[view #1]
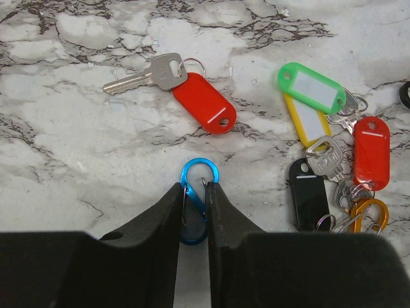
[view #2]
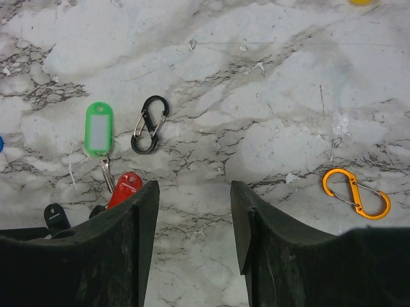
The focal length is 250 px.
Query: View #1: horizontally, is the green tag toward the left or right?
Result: right
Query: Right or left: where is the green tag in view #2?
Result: left
